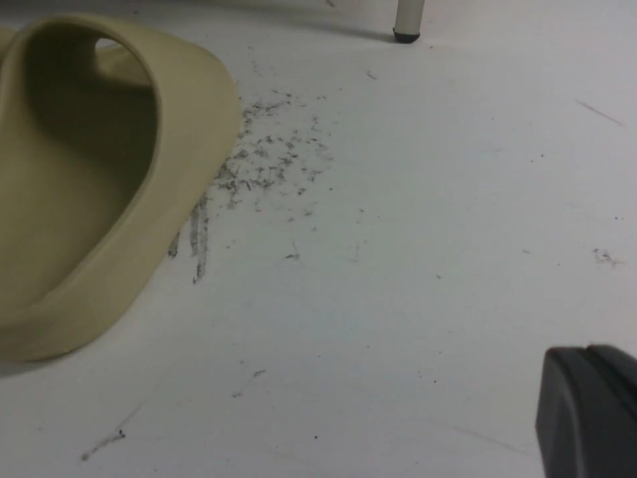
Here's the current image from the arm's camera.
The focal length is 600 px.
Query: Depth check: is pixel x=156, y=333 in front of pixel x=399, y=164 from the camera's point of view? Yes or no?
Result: yes
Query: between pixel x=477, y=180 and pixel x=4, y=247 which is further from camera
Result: My answer is pixel x=477, y=180.
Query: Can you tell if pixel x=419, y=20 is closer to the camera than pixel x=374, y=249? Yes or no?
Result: no
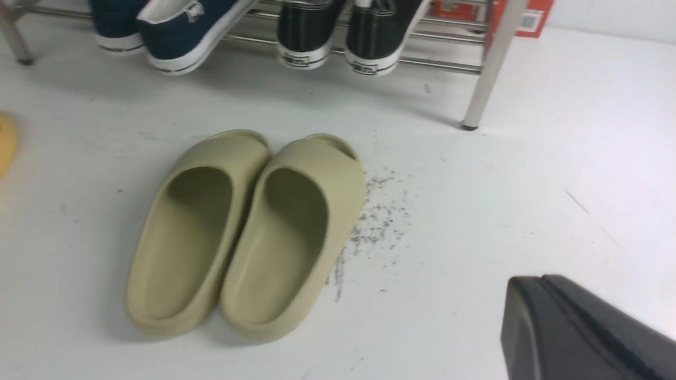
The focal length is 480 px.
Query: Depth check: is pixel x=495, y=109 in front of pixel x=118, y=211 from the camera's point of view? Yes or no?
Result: no
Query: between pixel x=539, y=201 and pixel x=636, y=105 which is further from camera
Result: My answer is pixel x=636, y=105.
